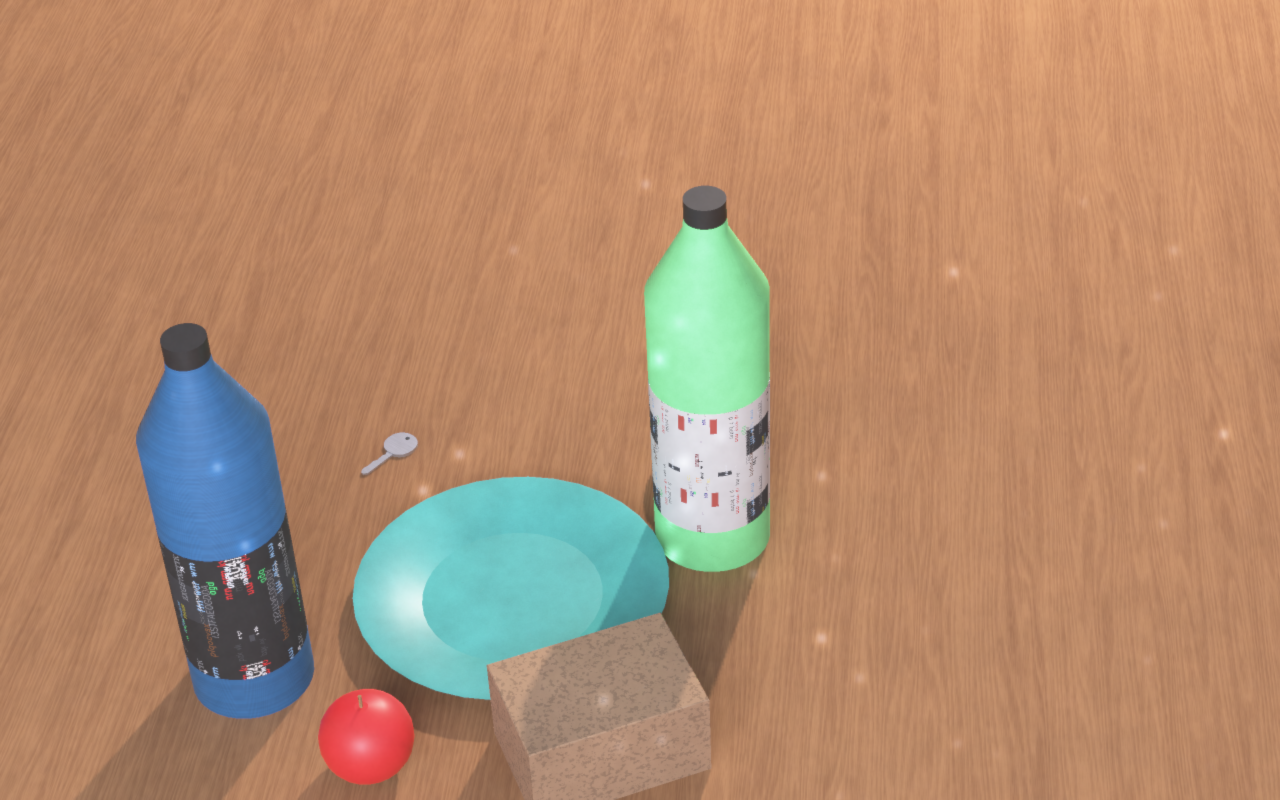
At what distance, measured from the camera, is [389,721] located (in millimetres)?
1580

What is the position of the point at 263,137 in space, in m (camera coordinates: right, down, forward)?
(-0.359, -0.251, 2.233)

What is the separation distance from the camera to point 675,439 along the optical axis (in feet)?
5.520

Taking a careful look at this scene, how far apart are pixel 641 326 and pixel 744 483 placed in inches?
12.38

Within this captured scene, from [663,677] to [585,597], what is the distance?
17.0 cm

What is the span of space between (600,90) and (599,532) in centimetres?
63.7

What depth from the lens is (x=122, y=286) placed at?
6.756 feet

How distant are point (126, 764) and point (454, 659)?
0.789 feet

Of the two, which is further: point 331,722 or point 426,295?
point 426,295

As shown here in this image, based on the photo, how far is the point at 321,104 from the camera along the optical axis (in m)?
2.274

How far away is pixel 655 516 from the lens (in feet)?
5.798

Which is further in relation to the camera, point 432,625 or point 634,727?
point 432,625

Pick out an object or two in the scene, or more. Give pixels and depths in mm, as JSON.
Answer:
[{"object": "box", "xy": [601, 714], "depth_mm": 1556}, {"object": "bottle", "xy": [709, 392], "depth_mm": 1644}]

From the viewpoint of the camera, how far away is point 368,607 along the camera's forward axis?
172.0cm

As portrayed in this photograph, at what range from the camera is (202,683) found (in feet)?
5.420

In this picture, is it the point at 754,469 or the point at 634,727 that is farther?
the point at 754,469

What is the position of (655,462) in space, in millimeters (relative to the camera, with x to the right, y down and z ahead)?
(11, 46, 1723)

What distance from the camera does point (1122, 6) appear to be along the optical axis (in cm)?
235.6
